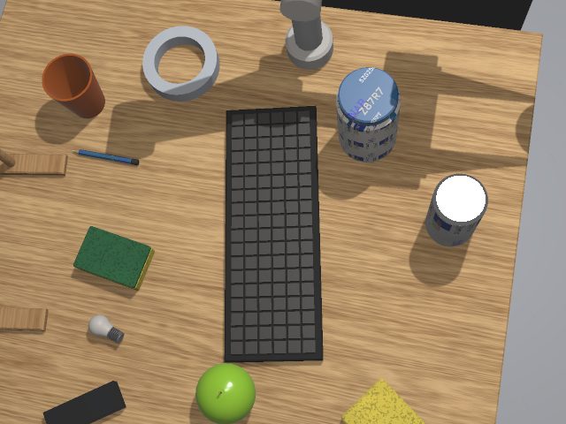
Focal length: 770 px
(1) How far from the camera would you say the pencil @ (107,156) is?
A: 110.9 centimetres
B: 207.1 centimetres
C: 59.4 centimetres
D: 386.8 centimetres
Solution: A
(2) How far does the camera sit from the cup @ (71,82)?
A: 112.1 centimetres
B: 53.7 centimetres
Solution: A
(3) I want to know how far the spot at (180,54) is from the camera.
A: 248.7 centimetres
B: 53.3 centimetres
C: 115.1 centimetres
D: 537.4 centimetres
Solution: C
(4) Note to self: check how much farther the spot at (110,130) is from the camera than the spot at (478,195).
A: 4.8 centimetres
B: 9.9 centimetres
C: 20.6 centimetres
Solution: C
